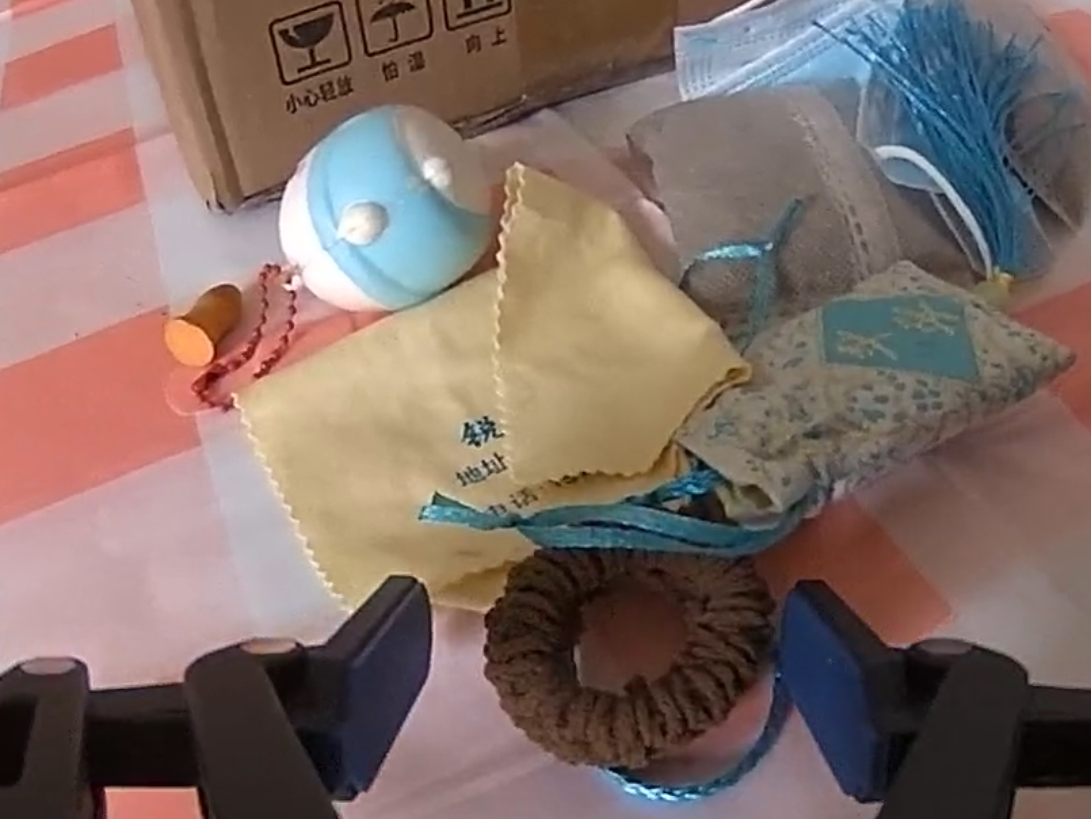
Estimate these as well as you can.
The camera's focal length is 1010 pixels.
<question>Give your best guess for how wide the blue-and-white ball toy seen at (390,205) is. Report lengths in meters.</question>
<answer>0.049 metres</answer>
<question>What is the direct line distance between the blue-and-white ball toy seen at (390,205) and the brown hair scrunchie seen at (534,627)? Report lengths in meters.</question>
<answer>0.099 metres</answer>
<question>Which of the blue-and-white ball toy seen at (390,205) and the grey cloth seen at (729,162) is the camera farther from?</question>
<answer>The grey cloth</answer>
<question>How far is the yellow cloth seen at (564,364) from where the picture was taken? Report lengths in meters.</question>
<answer>0.217 metres</answer>
